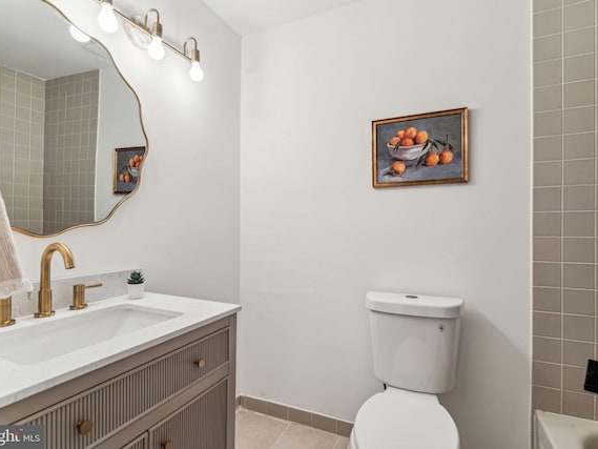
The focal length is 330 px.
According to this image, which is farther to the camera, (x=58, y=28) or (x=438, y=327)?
(x=438, y=327)

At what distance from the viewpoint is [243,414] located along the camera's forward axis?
205cm

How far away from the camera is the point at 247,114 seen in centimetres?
214

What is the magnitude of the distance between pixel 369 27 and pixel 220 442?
2049 mm

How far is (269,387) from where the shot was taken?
6.75 feet

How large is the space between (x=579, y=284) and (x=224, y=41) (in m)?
2.22

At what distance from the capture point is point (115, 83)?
1.39m

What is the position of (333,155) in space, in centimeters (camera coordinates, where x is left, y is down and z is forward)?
(-20, -39, 189)

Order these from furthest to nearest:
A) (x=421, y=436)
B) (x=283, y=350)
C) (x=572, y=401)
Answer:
(x=283, y=350) → (x=572, y=401) → (x=421, y=436)

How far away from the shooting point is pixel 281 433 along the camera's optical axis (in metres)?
1.86

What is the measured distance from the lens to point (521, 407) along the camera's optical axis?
149cm

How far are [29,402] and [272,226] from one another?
1.48 m

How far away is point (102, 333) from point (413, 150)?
156cm

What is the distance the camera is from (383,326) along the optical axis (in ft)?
5.11

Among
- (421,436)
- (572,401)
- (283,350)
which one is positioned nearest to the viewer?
(421,436)

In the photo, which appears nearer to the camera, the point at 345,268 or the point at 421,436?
the point at 421,436

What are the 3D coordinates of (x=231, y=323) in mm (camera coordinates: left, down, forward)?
(243, 358, 1215)

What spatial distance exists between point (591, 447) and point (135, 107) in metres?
2.32

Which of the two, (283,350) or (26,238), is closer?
(26,238)

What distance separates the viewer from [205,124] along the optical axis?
1871 mm

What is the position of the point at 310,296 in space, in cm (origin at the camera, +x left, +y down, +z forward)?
(-7, 42, 195)

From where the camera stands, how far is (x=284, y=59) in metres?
2.03

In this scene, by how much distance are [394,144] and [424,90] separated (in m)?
0.30
